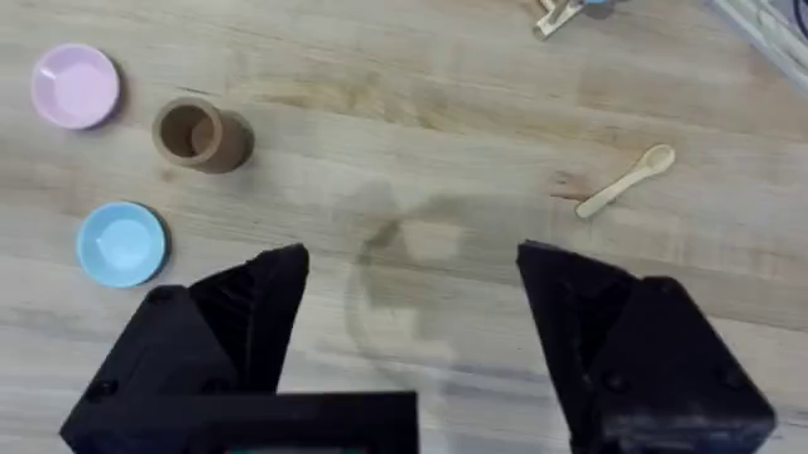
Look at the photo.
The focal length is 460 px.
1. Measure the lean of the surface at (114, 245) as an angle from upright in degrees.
Approximately 89°
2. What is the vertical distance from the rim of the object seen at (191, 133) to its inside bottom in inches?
Approximately 1.8 inches
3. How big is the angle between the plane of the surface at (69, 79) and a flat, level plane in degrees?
Approximately 1°
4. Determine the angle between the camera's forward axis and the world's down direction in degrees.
Approximately 1°
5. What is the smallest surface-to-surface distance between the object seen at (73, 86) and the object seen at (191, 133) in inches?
Approximately 2.8 inches
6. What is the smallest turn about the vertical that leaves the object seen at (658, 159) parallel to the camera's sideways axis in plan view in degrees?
Approximately 38°
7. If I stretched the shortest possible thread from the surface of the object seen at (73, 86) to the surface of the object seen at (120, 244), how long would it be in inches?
Approximately 2.9 inches
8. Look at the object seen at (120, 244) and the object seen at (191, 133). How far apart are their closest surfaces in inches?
Approximately 2.4 inches
